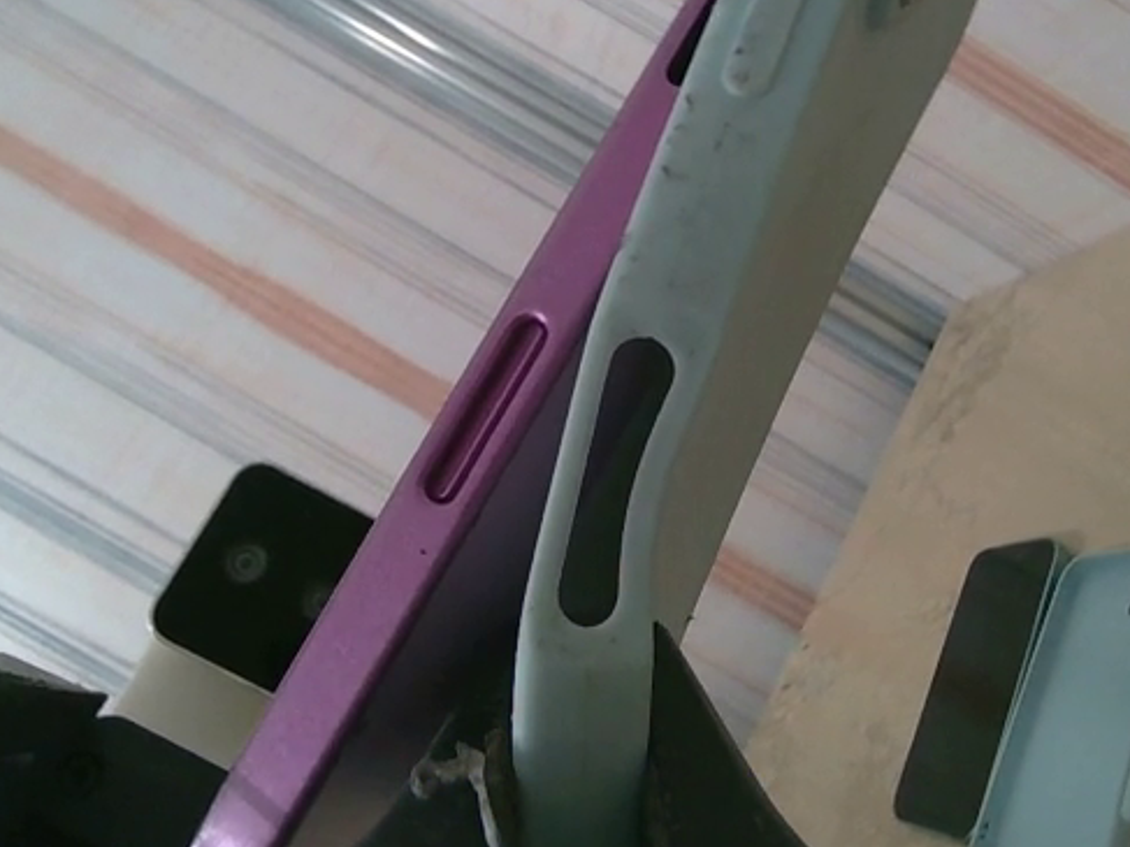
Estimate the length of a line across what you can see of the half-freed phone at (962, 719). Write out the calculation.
Actual size ≈ 14.6 cm
Edge pixels: (925, 826), (1026, 541)
Apparent size = sqrt((1026 - 925)^2 + (826 - 541)^2) = 302 px
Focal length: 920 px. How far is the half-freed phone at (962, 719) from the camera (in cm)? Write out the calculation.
Depth = focal length * actual size / apparent size = 920 * 14.6 / 302 = 44.5 cm
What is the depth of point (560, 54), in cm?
72.4
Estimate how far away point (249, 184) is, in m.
0.76
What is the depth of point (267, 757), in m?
0.09
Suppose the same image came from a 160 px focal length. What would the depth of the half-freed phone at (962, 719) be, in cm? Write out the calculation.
Depth = focal length * actual size / apparent size = 160 * 14.6 / 302 = 7.7 cm
